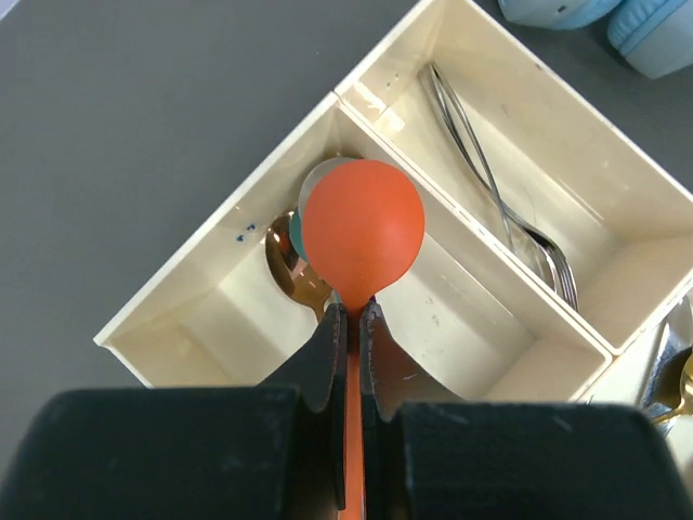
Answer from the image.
Of the spot at pixel 551,103 and the spot at pixel 585,63, the one with the larger depth is the spot at pixel 585,63.
The spot at pixel 652,87 is at a depth of 0.25 m.
Relative to the camera, the spot at pixel 39,95 sits at a depth of 0.26 m.
Out of the spot at pixel 651,220 and the spot at pixel 625,121, closest to the camera is the spot at pixel 651,220.
The spot at pixel 504,363 is at a depth of 0.25 m.
